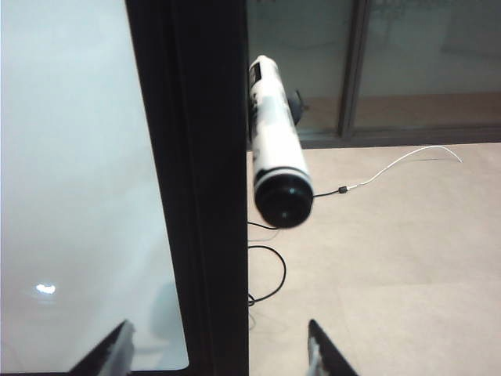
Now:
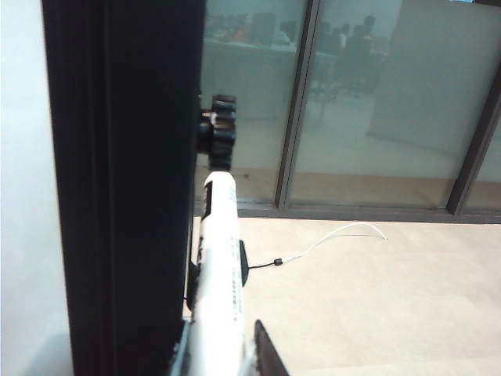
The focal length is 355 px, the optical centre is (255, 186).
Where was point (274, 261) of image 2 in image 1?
[338, 189]
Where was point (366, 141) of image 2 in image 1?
[439, 55]
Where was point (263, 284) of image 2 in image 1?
[328, 211]
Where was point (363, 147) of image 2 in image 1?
[436, 63]
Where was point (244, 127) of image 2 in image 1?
[302, 54]
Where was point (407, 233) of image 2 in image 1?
[486, 155]
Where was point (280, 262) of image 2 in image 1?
[345, 190]
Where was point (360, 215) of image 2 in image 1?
[432, 138]
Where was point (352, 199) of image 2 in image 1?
[423, 122]
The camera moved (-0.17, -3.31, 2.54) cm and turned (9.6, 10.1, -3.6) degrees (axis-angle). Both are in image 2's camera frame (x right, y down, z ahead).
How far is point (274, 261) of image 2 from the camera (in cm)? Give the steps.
Match in image 1: (338, 189)
Lens distortion: small
Without the rotation = (338, 189) rotated by (-9.6, -10.1, 3.6) degrees = (272, 252)
Parallax in y = 252 - 261 = -9 px, too small to triangulate
Estimated depth ~ 156.5 cm
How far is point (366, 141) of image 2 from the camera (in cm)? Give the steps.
Match in image 1: (439, 55)
Lens distortion: small
Without the rotation = (439, 55) rotated by (-9.6, -10.1, 3.6) degrees = (365, 134)
Parallax in y = 134 - 141 = -7 px, too small to triangulate
Estimated depth ~ 183.0 cm
